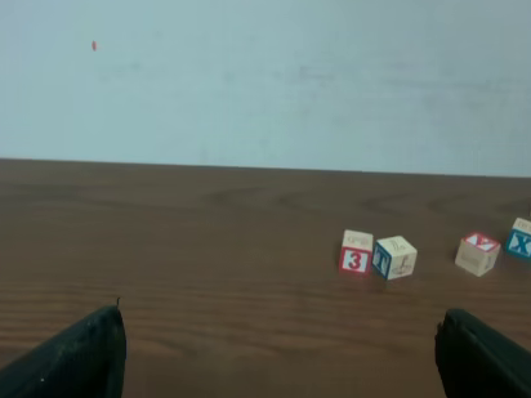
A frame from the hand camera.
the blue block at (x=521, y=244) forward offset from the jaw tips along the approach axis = 307 mm
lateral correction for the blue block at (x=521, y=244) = right
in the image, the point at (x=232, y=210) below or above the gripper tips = above
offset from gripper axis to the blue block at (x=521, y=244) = right: 261 mm / down: 189 mm
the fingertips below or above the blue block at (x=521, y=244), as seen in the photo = below
